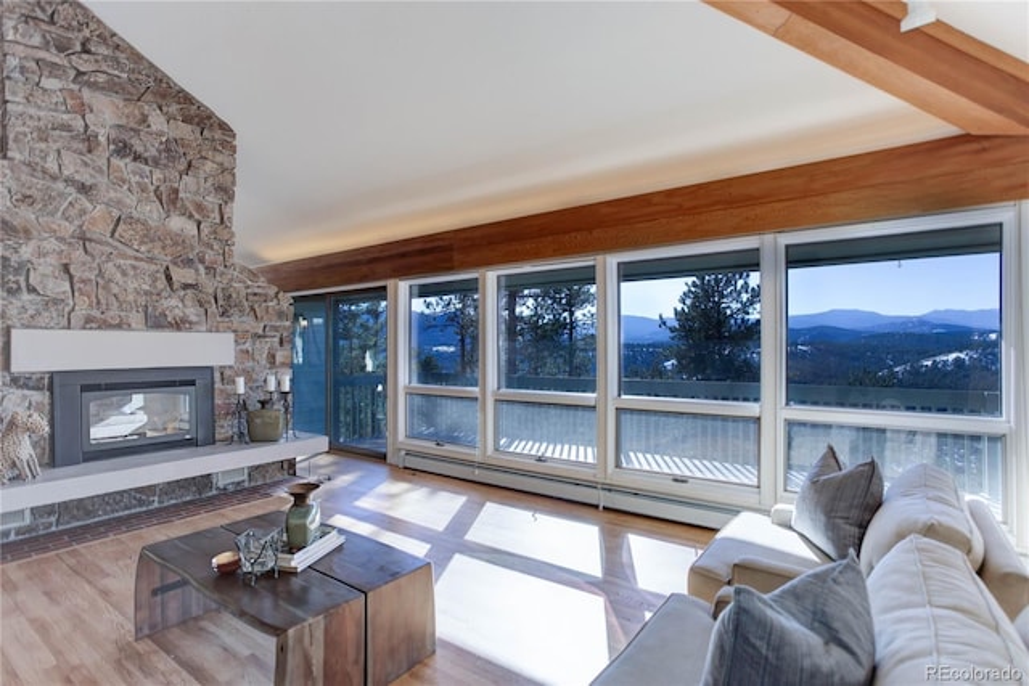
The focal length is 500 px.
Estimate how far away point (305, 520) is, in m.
2.11
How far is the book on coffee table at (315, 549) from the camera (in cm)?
211.3
